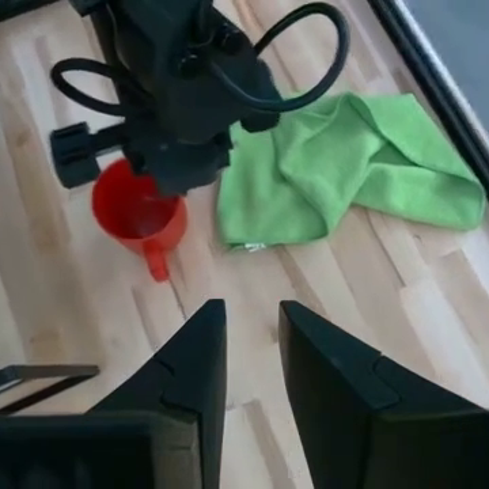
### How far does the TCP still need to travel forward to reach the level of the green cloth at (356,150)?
About 39.1 cm.

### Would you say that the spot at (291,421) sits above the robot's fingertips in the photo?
No.

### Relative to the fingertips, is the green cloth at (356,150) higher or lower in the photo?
Higher.

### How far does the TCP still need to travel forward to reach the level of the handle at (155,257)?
About 32.8 cm.

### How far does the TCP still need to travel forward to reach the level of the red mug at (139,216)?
About 35.1 cm.

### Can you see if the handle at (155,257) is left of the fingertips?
Yes.

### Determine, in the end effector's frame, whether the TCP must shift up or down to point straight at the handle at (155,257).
Down.

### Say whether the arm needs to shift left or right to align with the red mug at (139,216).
Left.

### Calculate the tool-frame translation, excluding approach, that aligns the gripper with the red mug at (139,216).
9.8 cm to the left / 8.1 cm down.

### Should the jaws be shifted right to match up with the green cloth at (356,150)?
Yes.

